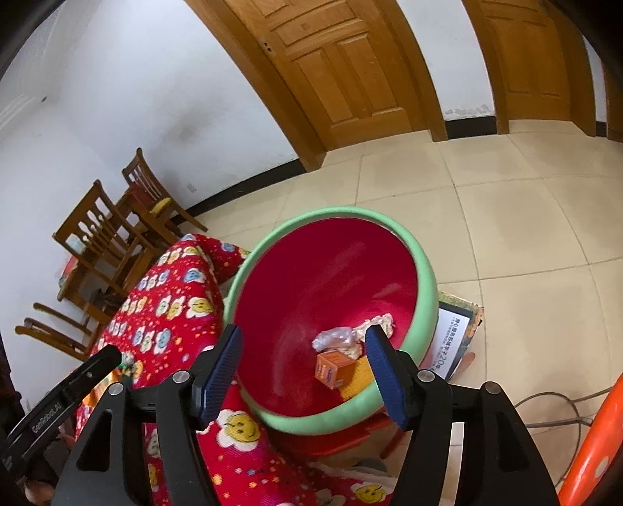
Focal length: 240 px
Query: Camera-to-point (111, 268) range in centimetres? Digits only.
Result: 105.2
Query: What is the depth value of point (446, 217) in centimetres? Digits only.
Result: 83.1
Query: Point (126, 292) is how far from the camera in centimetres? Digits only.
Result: 106.5
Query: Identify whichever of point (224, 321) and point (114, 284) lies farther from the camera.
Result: point (114, 284)
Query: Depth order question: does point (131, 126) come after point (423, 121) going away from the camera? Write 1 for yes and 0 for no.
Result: 1
